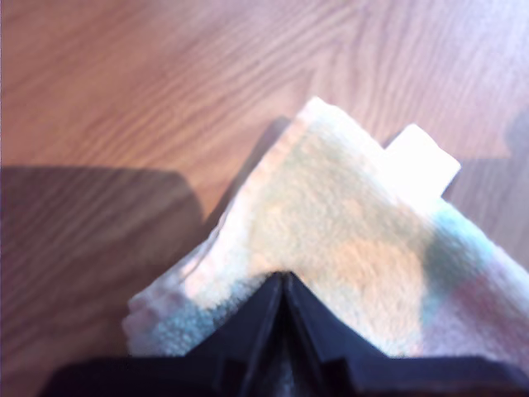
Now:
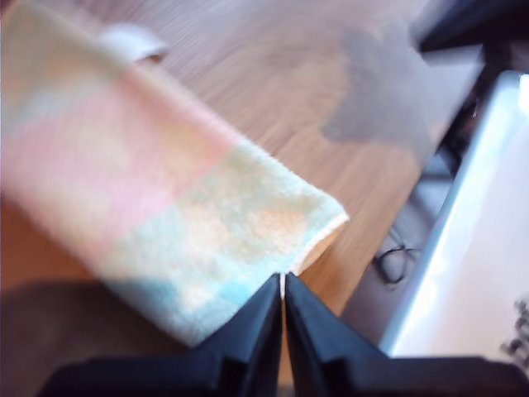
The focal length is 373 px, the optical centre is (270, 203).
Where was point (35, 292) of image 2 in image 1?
out of view
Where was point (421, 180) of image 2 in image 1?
out of view
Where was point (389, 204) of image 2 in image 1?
out of view
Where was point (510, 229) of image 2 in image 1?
out of view
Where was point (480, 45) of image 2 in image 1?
out of view
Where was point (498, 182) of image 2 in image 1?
out of view
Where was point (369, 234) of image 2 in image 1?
out of view
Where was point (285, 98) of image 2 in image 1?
out of view
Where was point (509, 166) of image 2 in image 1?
out of view
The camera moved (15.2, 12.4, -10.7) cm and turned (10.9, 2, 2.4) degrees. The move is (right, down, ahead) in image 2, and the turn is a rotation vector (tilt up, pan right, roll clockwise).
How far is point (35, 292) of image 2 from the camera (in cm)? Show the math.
In image 1: out of view, so can't triangulate
Depth ≈ 17.9 cm
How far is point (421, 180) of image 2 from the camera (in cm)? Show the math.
In image 1: out of view, so can't triangulate
Depth ≈ 27.9 cm
